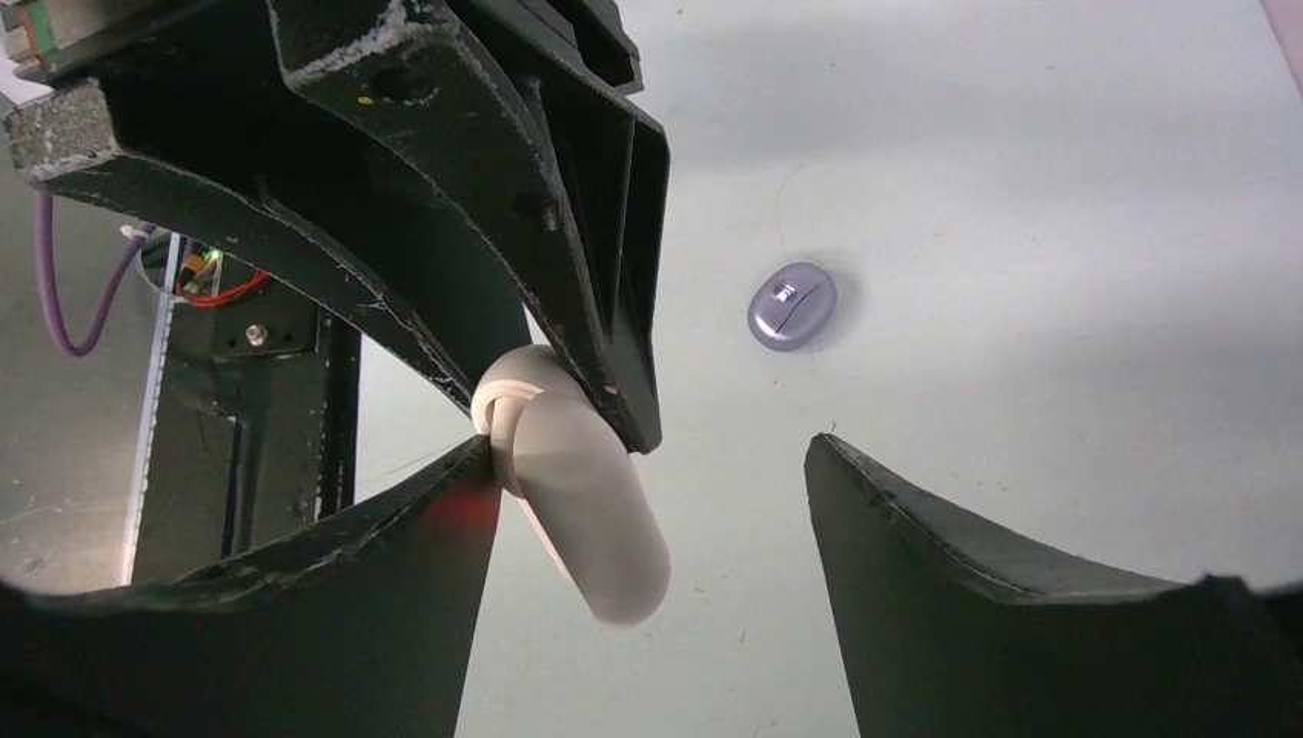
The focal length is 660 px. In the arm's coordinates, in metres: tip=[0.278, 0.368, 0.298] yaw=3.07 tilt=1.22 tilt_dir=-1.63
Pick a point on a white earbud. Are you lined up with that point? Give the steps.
White earbud: pixel (563, 465)
Spot straight below the gripper: (662, 545)
Gap right in the picture ≈ -0.018 m
Gap up in the picture ≈ -0.007 m (measured in the arm's xy plane; from this camera angle, the point appears above the landing spot)
Picture right, in the arm's axes = (cos(yaw), sin(yaw)) = (cos(3.07), sin(3.07)) = (-0.997, 0.072)
Picture up, in the arm's axes = (-sin(yaw), cos(yaw)) = (-0.072, -0.997)
Move = gap right · picture right + gap up · picture up = -0.018 · (-0.997, 0.072) + (-0.007) · (-0.072, -0.997) = (0.018, 0.006) m
New position = tip + move = (0.278, 0.368) + (0.018, 0.006) = (0.296, 0.374) m
Length of the move = √(0.018² + 0.006²) = 0.019 m
Lined up (within 0.02 m)? 0.019 < 0.02, so yes
